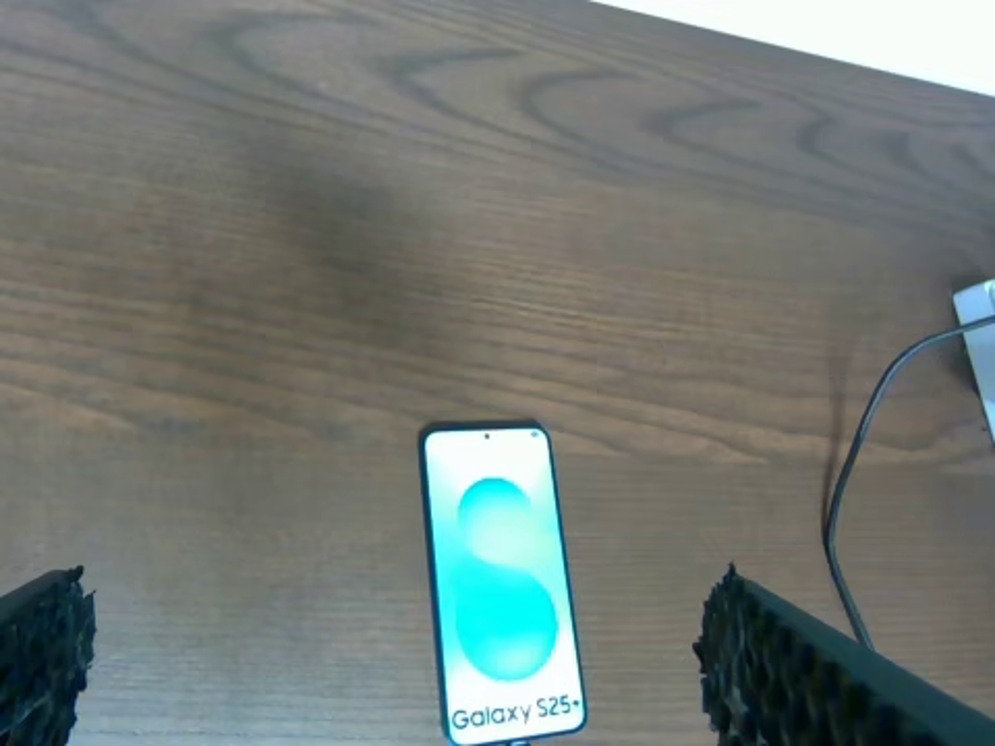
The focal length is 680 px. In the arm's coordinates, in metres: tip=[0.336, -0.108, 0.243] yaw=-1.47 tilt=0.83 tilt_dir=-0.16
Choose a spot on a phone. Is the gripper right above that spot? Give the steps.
Phone: at (502, 593)
Spot straight below the gripper: (257, 610)
Gap right in the image ≈ 0.124 m
Gap up in the image ≈ 0.010 m
Image right, in the arm's axes = (cos(yaw), sin(yaw)) = (cos(-1.47), sin(-1.47)) = (0.101, -0.995)
Image up, in the arm's axes = (-sin(yaw), cos(yaw)) = (0.995, 0.101)
Move = gap right × image right + gap up × image up = 0.124 × (0.101, -0.995) + 0.010 × (0.995, 0.101) = (0.022, -0.122) m
Target = tip + move = (0.336, -0.108) + (0.022, -0.122) = (0.358, -0.230) m
Length of the move = √(0.022² + (-0.122)²) = 0.124 m
Lined up (within 0.02 m)? 0.124 ≥ 0.02, so no
